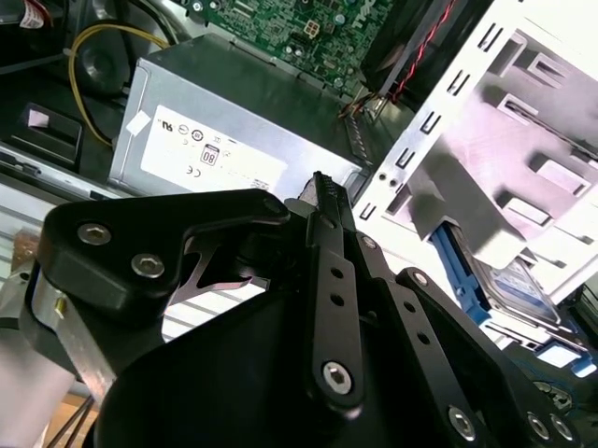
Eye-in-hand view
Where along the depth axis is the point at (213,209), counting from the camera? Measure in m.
0.100

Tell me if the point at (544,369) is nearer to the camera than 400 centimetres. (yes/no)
yes

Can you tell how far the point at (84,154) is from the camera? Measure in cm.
24.5

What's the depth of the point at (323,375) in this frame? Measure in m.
0.061

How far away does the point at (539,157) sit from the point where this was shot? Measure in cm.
36.0

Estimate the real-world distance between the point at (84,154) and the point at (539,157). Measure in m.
0.398

